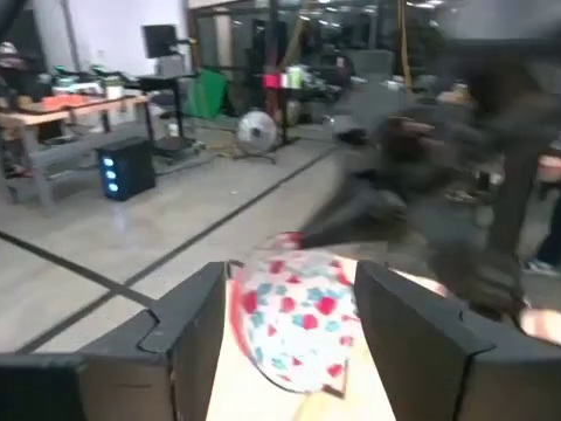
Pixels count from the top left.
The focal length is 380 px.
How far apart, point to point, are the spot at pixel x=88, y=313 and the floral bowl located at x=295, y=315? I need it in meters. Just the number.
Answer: 2.152
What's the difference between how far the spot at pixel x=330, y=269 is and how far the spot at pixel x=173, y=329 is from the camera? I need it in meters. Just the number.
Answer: 0.259
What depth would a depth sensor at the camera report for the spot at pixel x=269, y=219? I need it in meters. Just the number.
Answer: 3.105
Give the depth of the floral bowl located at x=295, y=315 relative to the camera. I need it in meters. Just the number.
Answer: 0.297
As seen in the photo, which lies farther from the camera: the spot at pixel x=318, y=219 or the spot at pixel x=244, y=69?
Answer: spot at pixel x=244, y=69
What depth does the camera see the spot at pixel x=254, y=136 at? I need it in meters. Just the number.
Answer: 4.374
